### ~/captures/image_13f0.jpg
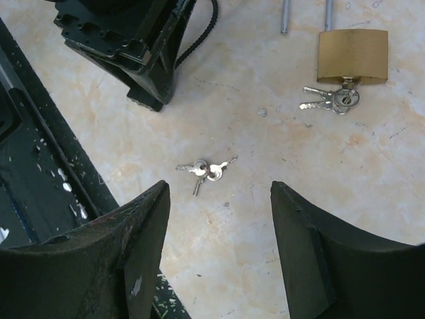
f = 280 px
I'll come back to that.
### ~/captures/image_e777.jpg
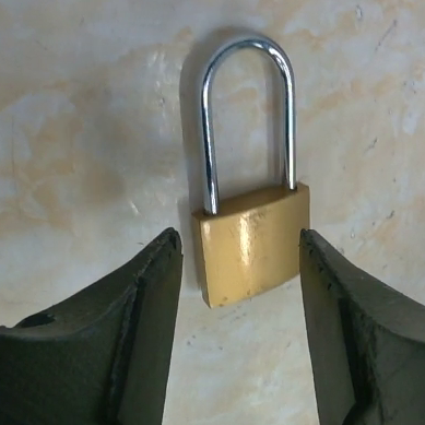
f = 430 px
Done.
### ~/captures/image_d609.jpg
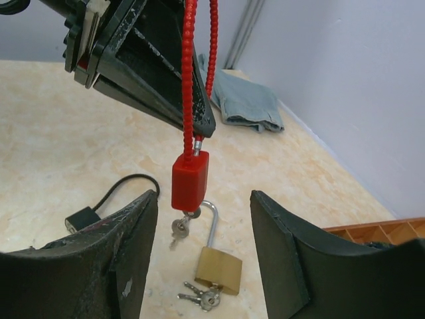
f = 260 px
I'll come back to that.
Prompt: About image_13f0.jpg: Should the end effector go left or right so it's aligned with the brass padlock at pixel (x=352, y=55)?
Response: Right.

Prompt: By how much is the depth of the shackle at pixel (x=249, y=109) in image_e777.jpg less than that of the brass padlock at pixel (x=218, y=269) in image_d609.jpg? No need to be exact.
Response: 14cm.

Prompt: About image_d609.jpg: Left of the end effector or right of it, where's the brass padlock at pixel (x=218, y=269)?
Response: Right.

